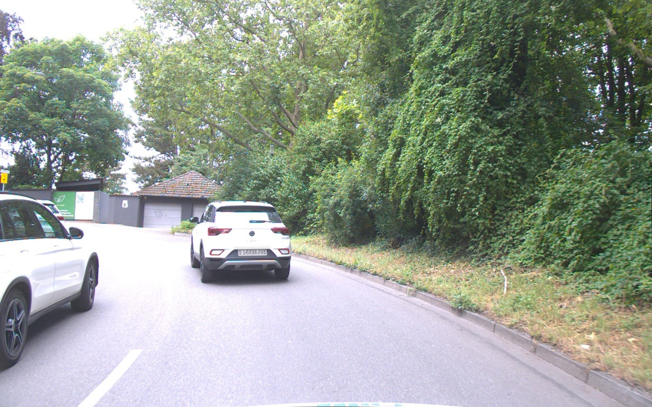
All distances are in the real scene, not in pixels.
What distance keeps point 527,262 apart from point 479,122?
9.37ft

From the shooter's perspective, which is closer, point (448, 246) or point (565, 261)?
point (565, 261)

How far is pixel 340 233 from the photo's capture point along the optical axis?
16562 mm

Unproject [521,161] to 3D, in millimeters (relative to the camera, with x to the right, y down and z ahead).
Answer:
(3574, -688, 10308)

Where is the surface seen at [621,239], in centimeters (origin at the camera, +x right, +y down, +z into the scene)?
(392, 51, 742)

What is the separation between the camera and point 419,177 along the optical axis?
459 inches

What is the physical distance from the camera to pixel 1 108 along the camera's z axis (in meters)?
35.5

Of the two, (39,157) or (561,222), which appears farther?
(39,157)

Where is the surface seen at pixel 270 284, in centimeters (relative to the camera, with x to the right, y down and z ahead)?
(-120, 156, 1073)

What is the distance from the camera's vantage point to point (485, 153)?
33.5ft

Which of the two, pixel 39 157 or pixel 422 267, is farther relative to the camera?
pixel 39 157

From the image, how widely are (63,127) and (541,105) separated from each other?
33.7 meters

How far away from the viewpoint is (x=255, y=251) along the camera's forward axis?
1003 cm

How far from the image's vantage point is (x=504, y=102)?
10.7 meters

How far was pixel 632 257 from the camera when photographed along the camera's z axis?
6.87 metres

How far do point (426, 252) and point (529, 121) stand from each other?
3609mm

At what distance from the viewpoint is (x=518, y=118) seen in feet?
38.6

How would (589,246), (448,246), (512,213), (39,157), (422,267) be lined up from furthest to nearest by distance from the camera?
(39,157) → (448,246) → (422,267) → (512,213) → (589,246)

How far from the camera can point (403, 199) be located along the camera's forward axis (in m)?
12.2

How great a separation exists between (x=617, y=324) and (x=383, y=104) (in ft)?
32.5

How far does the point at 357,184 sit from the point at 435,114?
15.9 ft

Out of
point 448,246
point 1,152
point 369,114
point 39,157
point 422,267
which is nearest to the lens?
point 422,267

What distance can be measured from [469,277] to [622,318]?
3.49 m
